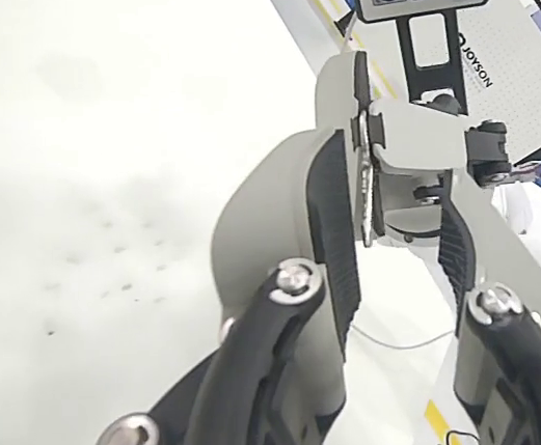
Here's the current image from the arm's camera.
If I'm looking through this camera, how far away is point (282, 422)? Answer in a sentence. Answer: The camera's distance to point (282, 422) comes out to 8.1 cm.
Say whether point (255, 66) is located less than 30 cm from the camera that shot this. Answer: No
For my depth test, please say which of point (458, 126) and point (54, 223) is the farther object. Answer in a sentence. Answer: Measured from the camera, the farther of point (458, 126) and point (54, 223) is point (54, 223).
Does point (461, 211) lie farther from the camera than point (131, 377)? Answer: No
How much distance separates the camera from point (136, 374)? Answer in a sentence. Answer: Point (136, 374) appears at a camera distance of 31.0 cm.
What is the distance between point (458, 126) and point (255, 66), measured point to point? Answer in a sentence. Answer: Point (255, 66) lies at a distance from point (458, 126) of about 45.5 cm.
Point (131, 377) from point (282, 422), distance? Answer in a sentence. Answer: A string stretched from point (131, 377) to point (282, 422) would measure 24.6 cm.
